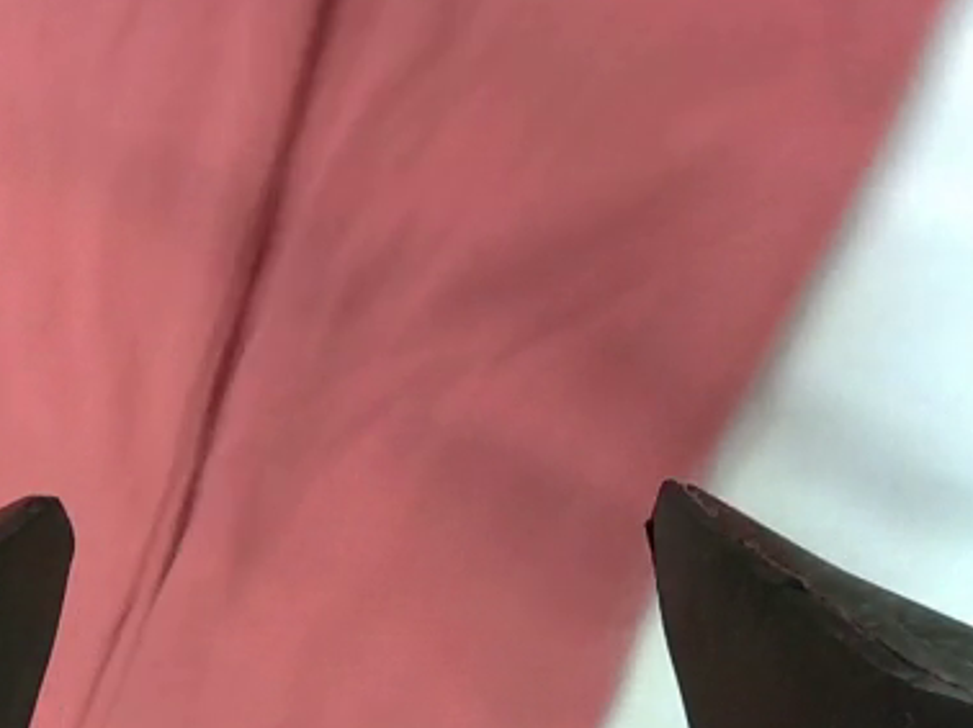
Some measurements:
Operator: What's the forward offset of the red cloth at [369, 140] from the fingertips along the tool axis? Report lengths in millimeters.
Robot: The red cloth at [369, 140] is 94 mm ahead.
